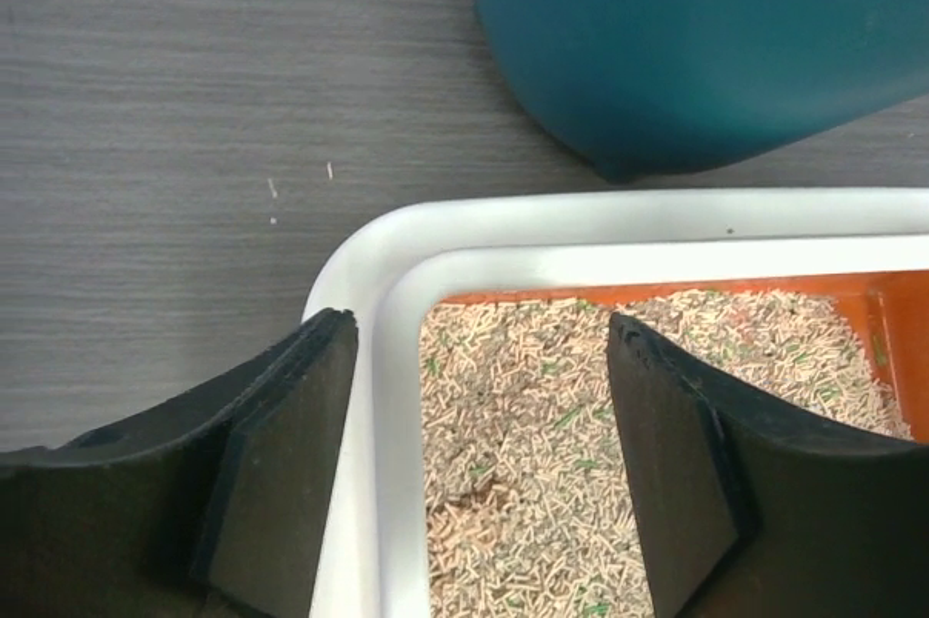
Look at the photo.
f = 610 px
If this photo were flipped left-to-right, on which side would the litter box seen at (897, 255) appear, right or left? left
Nudging the teal bin seen at (679, 25) so it sits nearer the image's vertical centre line means moving it which way, left or right? left
